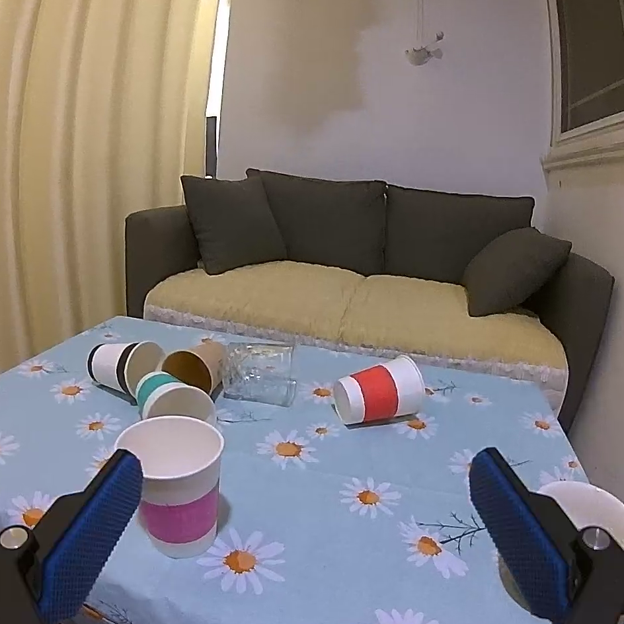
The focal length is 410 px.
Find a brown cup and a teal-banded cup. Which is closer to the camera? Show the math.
Brown cup: pixel (199, 367), depth ≈ 47.6 cm
Teal-banded cup: pixel (162, 394), depth ≈ 36.5 cm
Depths: 36.5 < 47.6
Answer: teal-banded cup
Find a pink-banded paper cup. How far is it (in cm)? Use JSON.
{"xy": [180, 451], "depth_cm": 27.0}
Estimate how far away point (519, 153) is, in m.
1.30
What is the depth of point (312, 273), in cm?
128.0
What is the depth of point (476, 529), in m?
0.31
